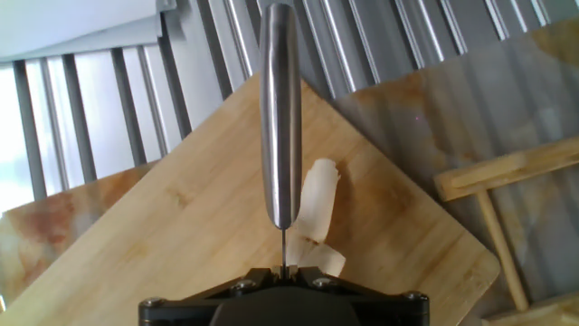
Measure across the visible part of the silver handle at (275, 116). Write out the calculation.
Physical span ≈ 1.5 cm
Edges: (261, 116), (300, 116)
Span in the image = 300 - 261 = 39 px
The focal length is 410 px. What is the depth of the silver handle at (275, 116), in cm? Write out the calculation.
Depth = focal length × physical span / span in the image = 410 × 1.5 / 39 = 15.8 cm
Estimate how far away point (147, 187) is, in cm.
30.2
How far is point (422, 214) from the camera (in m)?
0.30
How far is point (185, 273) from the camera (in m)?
0.29
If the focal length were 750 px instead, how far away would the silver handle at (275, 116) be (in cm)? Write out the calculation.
Depth = focal length × physical span / span in the image = 750 × 1.5 / 39 = 28.8 cm
